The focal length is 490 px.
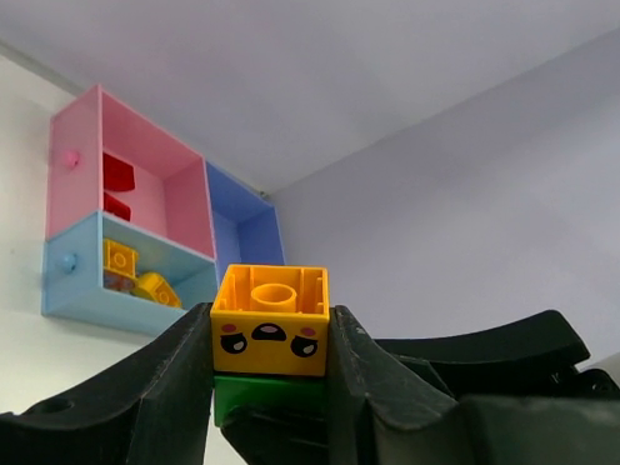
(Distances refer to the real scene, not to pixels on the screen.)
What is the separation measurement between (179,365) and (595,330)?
701 mm

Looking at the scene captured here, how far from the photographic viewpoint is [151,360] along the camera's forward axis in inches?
3.75

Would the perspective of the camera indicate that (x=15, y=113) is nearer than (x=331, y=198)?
Yes

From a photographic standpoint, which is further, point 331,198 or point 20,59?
point 331,198

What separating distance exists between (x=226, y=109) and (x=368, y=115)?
233mm

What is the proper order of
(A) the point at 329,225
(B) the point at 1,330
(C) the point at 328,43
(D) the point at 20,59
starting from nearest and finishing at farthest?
1. (B) the point at 1,330
2. (D) the point at 20,59
3. (C) the point at 328,43
4. (A) the point at 329,225

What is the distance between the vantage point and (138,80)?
61.8 cm

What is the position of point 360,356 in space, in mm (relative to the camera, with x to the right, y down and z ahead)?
(10, 26, 100)

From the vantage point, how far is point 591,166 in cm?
71.7

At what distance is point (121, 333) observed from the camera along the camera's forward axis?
1.570ft

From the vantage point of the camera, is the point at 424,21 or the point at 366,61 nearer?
the point at 424,21

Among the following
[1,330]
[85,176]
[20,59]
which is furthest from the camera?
[20,59]

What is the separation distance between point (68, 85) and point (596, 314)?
0.732 metres

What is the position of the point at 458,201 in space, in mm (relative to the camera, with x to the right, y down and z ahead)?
(233, -47, 787)

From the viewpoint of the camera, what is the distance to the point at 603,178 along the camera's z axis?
70.7 cm

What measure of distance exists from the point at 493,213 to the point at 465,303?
14.4cm

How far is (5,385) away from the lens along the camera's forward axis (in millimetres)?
354

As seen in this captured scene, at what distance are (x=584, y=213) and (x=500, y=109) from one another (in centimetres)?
20.9

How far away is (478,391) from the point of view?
0.175 metres

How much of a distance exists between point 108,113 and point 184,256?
172mm

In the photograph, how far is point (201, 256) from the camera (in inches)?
20.83

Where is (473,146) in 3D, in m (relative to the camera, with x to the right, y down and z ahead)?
(0.260, -0.136, 0.801)

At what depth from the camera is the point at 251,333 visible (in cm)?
12.8
